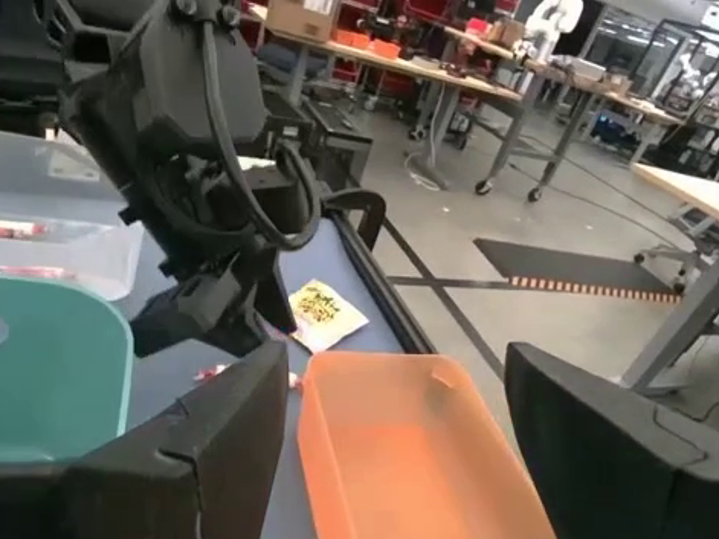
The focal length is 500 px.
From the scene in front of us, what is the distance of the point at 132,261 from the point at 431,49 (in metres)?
3.85

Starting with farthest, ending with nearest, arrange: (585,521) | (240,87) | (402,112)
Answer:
(402,112) > (240,87) > (585,521)

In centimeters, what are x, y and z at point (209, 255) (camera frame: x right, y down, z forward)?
(-9.5, -0.9, 31.1)

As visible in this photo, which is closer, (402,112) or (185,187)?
(185,187)

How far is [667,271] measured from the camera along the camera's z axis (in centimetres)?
336.5

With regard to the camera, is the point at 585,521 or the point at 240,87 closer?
the point at 585,521

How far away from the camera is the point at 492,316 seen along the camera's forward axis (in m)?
2.26

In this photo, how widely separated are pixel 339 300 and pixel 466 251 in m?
2.36

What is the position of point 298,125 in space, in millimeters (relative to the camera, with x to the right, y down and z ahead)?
(-268, -627, 2167)

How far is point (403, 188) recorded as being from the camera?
3275 mm

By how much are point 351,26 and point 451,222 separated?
1391mm

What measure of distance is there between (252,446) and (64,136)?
575 millimetres

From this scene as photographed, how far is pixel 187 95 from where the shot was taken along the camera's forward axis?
22.8 cm

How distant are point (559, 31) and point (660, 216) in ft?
7.00

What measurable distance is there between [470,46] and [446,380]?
3.56 m

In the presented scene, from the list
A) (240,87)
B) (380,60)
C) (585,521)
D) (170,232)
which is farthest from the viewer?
(380,60)

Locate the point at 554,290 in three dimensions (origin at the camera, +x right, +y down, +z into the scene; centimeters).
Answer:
(105.5, 11.6, 268.3)

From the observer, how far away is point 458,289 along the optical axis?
7.840 feet

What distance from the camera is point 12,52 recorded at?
43.9cm

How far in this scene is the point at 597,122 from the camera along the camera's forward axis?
18.844ft

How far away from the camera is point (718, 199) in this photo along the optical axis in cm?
159.6

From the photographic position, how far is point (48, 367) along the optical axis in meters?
0.26

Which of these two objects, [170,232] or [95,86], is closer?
[95,86]
